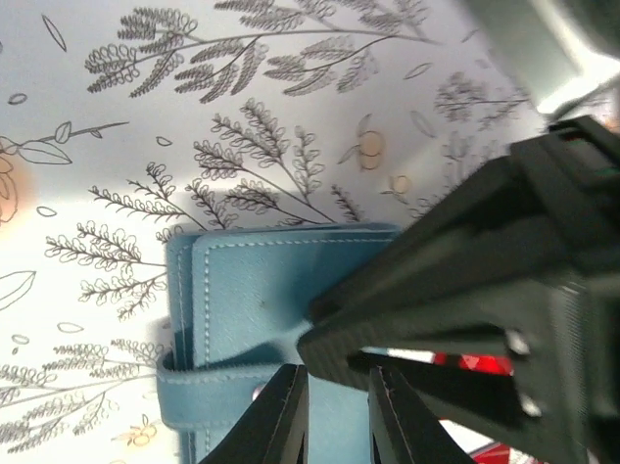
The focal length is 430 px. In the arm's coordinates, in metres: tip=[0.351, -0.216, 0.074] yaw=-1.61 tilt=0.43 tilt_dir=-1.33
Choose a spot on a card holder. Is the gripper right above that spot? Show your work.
Card holder: pixel (249, 276)
Going straight down, the gripper lands at: (280, 298)
Offset right in the image ≈ -0.009 m
Offset up in the image ≈ 0.010 m
Image right, in the arm's axes = (cos(yaw), sin(yaw)) = (cos(-1.61), sin(-1.61)) = (-0.039, -0.999)
Image up, in the arm's axes = (-sin(yaw), cos(yaw)) = (0.999, -0.039)
Move = offset right × image right + offset up × image up = -0.009 × (-0.039, -0.999) + 0.010 × (0.999, -0.039) = (0.010, 0.009) m
Target = tip + move = (0.351, -0.216) + (0.010, 0.009) = (0.361, -0.207) m
Length of the move = √(0.010² + 0.009²) = 0.013 m
Lined up (within 0.02 m)? 0.013 < 0.02, so yes
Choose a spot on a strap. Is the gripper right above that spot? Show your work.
Strap: pixel (205, 395)
Going straight down, the gripper lands at: (280, 298)
Offset right in the image ≈ -0.027 m
Offset up in the image ≈ -0.027 m
Image right, in the arm's axes = (cos(yaw), sin(yaw)) = (cos(-1.61), sin(-1.61)) = (-0.039, -0.999)
Image up, in the arm's axes = (-sin(yaw), cos(yaw)) = (0.999, -0.039)
Move = offset right × image right + offset up × image up = -0.027 × (-0.039, -0.999) + (-0.027) × (0.999, -0.039) = (-0.026, 0.028) m
Target = tip + move = (0.351, -0.216) + (-0.026, 0.028) = (0.325, -0.188) m
Length of the move = √((-0.026)² + 0.028²) = 0.038 m
Lined up (within 0.02 m)? 0.038 ≥ 0.02, so no
